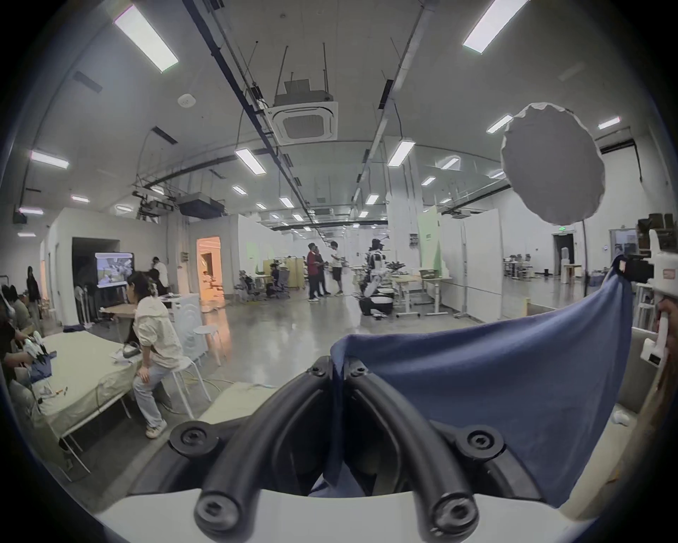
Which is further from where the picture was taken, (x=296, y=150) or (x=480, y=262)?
(x=296, y=150)

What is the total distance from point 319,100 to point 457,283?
12.611 feet

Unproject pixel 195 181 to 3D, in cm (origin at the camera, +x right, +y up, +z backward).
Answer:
(-556.9, 352.2, -599.3)

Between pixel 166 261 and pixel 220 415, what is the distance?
7.57m

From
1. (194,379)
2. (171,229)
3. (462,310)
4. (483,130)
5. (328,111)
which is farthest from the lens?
(171,229)

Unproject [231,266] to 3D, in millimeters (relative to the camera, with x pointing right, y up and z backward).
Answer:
(-3834, 217, -6533)

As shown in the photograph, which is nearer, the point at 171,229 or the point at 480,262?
the point at 480,262

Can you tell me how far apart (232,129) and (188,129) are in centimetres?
136.5

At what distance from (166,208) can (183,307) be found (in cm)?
586.3

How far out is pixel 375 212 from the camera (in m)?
8.32

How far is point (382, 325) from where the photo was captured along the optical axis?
3454mm

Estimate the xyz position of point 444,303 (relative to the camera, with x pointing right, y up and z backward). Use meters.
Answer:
(2.330, -0.697, -4.031)

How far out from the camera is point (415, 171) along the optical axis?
5818 millimetres

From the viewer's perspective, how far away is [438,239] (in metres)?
3.56

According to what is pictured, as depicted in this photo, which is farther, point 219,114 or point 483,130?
point 483,130

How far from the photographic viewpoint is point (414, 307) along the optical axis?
14.240ft

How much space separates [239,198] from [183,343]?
7.55 metres

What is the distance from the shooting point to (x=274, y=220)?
8073 mm

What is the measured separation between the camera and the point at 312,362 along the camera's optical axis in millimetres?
2266

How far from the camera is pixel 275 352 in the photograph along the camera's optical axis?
256.1 cm

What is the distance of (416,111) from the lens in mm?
4143

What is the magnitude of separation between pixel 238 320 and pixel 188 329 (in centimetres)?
225.4

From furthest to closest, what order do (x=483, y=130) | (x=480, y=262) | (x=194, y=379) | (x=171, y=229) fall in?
1. (x=171, y=229)
2. (x=483, y=130)
3. (x=480, y=262)
4. (x=194, y=379)
